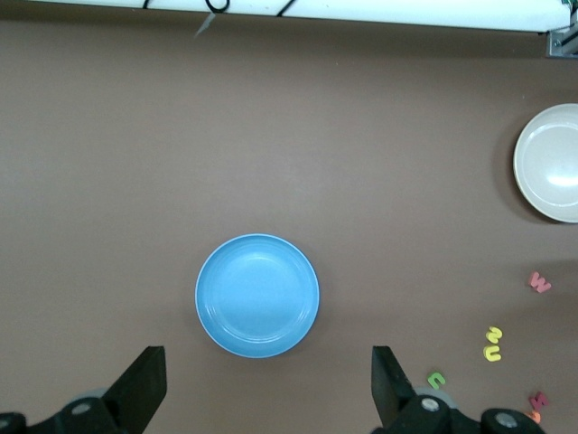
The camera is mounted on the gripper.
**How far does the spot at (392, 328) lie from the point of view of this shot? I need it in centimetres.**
58.2 cm

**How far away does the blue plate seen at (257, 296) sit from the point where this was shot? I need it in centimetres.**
57.5 cm

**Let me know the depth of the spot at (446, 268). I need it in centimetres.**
58.7 cm

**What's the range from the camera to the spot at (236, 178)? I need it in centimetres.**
58.6 cm

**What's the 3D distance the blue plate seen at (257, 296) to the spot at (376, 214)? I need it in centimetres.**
23.9 cm

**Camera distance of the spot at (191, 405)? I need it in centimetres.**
57.4 cm

